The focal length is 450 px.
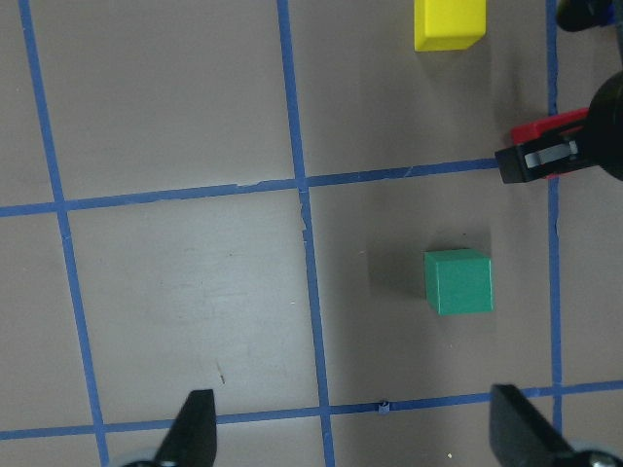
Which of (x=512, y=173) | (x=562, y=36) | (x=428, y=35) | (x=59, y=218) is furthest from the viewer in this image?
(x=59, y=218)

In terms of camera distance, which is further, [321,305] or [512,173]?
[321,305]

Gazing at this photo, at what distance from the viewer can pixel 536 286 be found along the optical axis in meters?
0.448

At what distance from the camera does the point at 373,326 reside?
45.7 cm

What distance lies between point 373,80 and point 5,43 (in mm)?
347

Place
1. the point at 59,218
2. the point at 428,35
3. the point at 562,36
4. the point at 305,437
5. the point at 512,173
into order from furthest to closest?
the point at 305,437 → the point at 59,218 → the point at 562,36 → the point at 428,35 → the point at 512,173

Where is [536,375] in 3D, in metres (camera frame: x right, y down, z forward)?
(0.228, 0.143, 0.462)

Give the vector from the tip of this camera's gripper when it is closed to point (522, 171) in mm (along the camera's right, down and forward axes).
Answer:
(133, -102, 156)

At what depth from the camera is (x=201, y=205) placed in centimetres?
44.2

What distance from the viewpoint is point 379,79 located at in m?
0.421

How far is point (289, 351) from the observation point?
18.22 inches

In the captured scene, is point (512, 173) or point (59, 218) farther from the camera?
point (59, 218)

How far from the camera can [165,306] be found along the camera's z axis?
1.502ft

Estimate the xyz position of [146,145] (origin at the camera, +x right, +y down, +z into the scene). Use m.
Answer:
(-0.161, -0.086, 0.434)

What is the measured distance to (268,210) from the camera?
17.38 inches

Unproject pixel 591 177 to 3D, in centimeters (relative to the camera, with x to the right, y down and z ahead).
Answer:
(26.6, -5.5, 43.2)

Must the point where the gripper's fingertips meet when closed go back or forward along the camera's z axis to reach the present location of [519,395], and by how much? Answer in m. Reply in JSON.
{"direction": "back", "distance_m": 0.025}

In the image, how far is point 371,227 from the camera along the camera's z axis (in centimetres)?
44.2

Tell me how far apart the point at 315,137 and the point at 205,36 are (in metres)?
0.137

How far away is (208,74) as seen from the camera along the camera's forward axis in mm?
423

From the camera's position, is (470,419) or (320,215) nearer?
(320,215)

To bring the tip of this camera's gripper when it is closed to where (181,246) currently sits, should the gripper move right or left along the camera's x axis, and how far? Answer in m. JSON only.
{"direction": "left", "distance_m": 0.144}

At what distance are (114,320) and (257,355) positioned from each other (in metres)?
0.150

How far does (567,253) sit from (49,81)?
1.725ft

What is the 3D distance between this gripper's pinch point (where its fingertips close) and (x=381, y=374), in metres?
0.321

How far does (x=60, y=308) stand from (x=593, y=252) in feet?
1.758

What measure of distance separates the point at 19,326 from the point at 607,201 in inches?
23.65
